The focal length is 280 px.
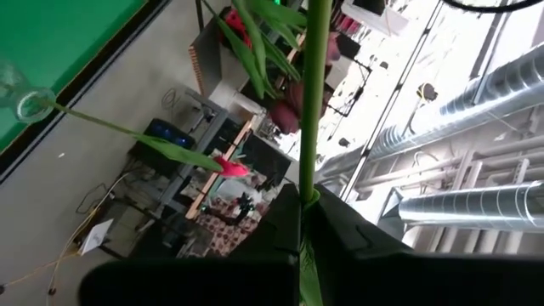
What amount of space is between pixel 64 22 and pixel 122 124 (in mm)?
2080

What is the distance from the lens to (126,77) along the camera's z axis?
191.4cm

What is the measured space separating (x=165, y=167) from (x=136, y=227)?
158.5 cm

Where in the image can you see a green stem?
[316, 93]

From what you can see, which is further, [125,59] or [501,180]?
[501,180]

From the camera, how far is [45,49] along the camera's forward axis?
14.07 inches

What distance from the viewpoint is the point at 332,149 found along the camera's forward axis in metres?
4.409

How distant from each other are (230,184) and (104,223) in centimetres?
141.8

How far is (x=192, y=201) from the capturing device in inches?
117.42

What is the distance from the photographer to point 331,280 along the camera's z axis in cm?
6.7

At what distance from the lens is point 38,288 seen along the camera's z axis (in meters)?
2.458

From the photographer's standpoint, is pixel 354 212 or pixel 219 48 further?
pixel 219 48

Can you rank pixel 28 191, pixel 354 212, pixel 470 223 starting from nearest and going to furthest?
pixel 354 212 < pixel 28 191 < pixel 470 223

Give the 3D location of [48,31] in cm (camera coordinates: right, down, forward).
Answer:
(-28.4, -15.4, 34.7)

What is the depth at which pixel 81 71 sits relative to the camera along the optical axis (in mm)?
428

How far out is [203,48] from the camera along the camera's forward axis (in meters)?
2.768

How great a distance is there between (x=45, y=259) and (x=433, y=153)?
4285 millimetres

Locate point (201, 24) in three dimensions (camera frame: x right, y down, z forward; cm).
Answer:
(-63.0, -114.7, 245.7)
